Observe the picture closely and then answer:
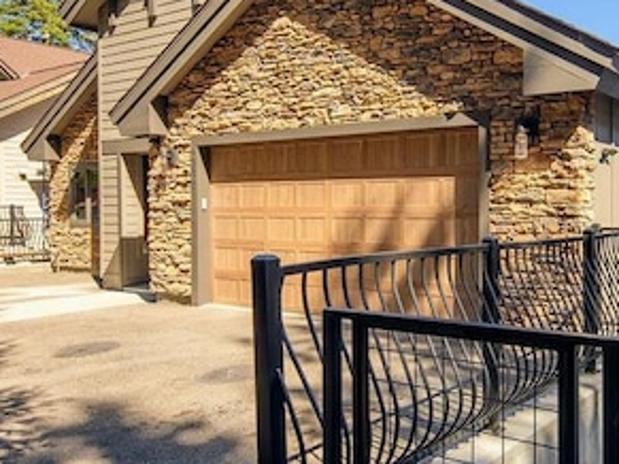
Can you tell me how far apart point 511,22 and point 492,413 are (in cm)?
429

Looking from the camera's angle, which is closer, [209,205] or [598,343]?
[598,343]

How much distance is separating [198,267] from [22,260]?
27.0 feet

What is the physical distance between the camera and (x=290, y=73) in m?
9.25

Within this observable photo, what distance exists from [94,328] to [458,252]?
6.34m

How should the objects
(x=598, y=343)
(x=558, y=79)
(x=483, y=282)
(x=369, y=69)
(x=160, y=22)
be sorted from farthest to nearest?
(x=160, y=22), (x=369, y=69), (x=558, y=79), (x=483, y=282), (x=598, y=343)

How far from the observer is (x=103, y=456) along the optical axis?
4458 mm

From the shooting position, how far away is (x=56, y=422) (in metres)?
5.18

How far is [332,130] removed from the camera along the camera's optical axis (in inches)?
343

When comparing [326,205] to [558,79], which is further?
[326,205]

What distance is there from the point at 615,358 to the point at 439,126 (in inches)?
245

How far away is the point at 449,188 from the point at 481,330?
19.4ft

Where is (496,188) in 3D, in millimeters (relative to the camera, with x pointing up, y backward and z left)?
(466, -7134, -1981)

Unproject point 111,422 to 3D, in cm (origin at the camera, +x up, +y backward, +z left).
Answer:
(-130, -512, 130)

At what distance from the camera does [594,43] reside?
6.01 m

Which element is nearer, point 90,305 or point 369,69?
point 369,69

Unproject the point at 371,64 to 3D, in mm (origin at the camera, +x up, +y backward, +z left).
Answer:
(1981, -8290, -759)

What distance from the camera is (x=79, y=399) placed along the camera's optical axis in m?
5.76

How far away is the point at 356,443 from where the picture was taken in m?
2.31

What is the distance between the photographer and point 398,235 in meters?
8.28

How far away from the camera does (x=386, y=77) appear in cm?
814

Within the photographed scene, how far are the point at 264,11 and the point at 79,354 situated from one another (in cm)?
487

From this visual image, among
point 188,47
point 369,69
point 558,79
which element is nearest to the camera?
point 558,79
